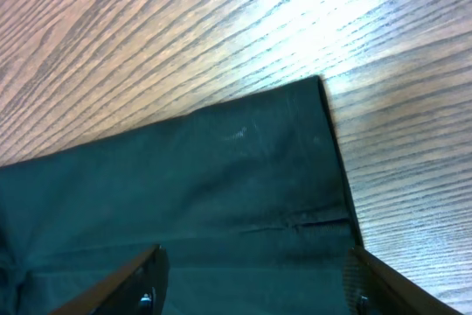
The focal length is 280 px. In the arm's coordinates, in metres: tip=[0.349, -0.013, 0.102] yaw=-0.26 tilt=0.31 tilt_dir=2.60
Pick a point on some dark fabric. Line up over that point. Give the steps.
Dark fabric: pixel (217, 184)
Going straight down, the gripper lands at: (302, 157)
Gap right in the image ≈ -0.065 m
Gap up in the image ≈ -0.030 m
Image right, in the arm's axes = (cos(yaw), sin(yaw)) = (cos(-0.26), sin(-0.26)) = (0.966, -0.257)
Image up, in the arm's axes = (-sin(yaw), cos(yaw)) = (0.257, 0.966)
Move = gap right × image right + gap up × image up = -0.065 × (0.966, -0.257) + (-0.030) × (0.257, 0.966) = (-0.070, -0.012) m
New position = tip + move = (0.349, -0.013) + (-0.070, -0.012) = (0.279, -0.025) m
Distance to move = √((-0.070)² + (-0.012)²) = 0.071 m
Lined up to begin with (within 0.02 m)? 0.071 ≥ 0.02, so no
